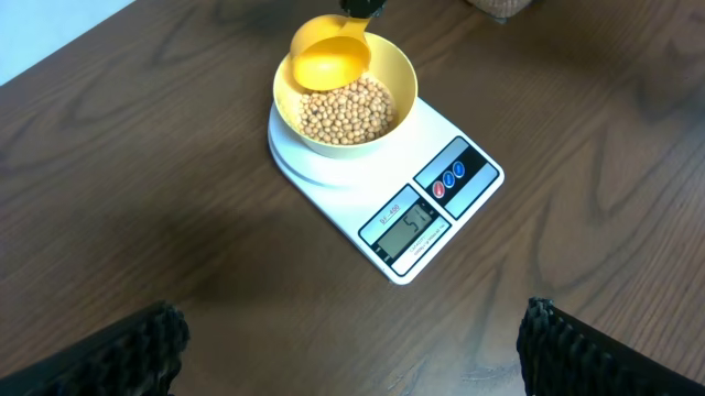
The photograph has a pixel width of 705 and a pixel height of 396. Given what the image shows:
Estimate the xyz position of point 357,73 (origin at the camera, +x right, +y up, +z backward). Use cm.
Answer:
(0.2, 10.9, -31.1)

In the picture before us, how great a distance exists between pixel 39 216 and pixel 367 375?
1.123ft

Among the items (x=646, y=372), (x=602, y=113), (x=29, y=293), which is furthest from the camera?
(x=602, y=113)

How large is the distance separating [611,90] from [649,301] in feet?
0.75

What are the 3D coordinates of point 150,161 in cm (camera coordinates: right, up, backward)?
(-20.9, 3.8, -36.2)

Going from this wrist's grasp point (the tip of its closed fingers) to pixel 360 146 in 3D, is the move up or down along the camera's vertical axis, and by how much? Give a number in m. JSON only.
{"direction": "up", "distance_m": 0.073}

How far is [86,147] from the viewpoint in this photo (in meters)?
0.37

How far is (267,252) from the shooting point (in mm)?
326

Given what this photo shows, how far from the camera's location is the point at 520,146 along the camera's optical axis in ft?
1.20

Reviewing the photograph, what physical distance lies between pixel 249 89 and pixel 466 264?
292 millimetres

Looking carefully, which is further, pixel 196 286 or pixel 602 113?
pixel 602 113

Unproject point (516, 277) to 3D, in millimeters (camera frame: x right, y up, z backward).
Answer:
(142, -71, -316)

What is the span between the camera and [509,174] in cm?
35.4

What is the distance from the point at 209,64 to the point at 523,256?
0.39m

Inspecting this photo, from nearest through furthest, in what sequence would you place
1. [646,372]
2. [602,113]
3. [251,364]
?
[646,372]
[251,364]
[602,113]

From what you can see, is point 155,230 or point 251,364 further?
point 155,230

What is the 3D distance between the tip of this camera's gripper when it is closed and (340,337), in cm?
21.9

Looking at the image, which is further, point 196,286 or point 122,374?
point 196,286

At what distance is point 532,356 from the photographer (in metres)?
0.09

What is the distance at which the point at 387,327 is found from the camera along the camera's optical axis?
301 mm

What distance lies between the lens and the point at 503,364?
0.950 ft

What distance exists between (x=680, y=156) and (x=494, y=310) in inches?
10.24

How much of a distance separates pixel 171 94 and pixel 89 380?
396 millimetres

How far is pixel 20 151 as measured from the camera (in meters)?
0.37

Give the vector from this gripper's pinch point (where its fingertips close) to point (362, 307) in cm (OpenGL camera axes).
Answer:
(0.7, -6.0, -21.2)

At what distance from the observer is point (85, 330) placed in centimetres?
30.0

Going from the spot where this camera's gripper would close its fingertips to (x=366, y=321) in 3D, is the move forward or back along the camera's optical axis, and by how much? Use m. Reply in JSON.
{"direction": "forward", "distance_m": 0.207}
